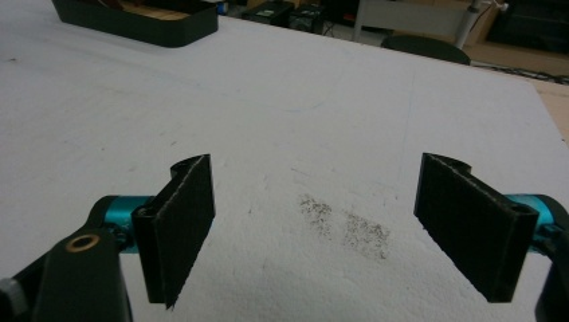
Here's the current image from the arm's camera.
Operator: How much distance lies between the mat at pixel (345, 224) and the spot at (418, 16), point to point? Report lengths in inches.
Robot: 72.0
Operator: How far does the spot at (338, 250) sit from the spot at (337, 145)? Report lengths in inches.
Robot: 3.4
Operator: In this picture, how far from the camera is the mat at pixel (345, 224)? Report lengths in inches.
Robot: 6.2
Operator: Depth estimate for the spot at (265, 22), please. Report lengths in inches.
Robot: 57.6
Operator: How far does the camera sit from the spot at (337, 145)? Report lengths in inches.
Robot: 8.3
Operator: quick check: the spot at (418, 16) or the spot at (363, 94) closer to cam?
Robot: spot at (363, 94)
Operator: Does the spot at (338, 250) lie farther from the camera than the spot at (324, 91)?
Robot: no
